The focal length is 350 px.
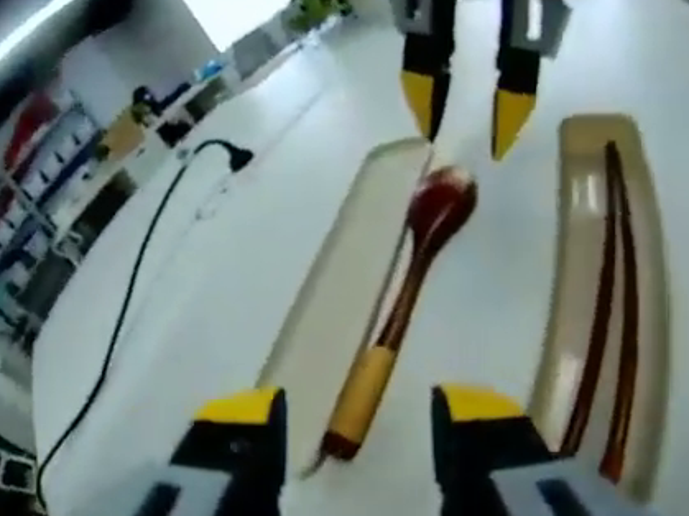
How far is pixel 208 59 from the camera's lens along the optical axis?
3.558 m

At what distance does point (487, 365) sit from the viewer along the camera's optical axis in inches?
5.17

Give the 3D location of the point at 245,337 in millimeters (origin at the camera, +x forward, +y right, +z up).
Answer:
(218, -66, -53)

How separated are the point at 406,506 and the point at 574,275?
12.3 cm

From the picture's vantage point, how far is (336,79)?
493 mm

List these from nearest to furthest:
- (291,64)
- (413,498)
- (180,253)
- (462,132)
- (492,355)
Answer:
(413,498)
(492,355)
(462,132)
(180,253)
(291,64)

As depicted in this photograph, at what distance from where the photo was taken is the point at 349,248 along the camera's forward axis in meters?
0.220

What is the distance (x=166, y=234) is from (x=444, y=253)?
39.0 centimetres

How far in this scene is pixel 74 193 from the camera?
2.145 meters

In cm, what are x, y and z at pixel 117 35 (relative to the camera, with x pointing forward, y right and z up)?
(330.9, -330.0, 306.6)

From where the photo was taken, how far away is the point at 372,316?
17.8 centimetres

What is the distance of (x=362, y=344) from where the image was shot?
0.169 meters

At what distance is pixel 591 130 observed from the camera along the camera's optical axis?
0.514ft

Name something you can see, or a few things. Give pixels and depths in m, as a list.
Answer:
- spoon [406, 288]: 0.176 m
- chopsticks [628, 291]: 0.110 m

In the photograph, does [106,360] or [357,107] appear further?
[357,107]

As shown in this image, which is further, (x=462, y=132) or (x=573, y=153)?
(x=462, y=132)

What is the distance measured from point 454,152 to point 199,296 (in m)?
0.239

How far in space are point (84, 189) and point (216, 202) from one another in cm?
265.1
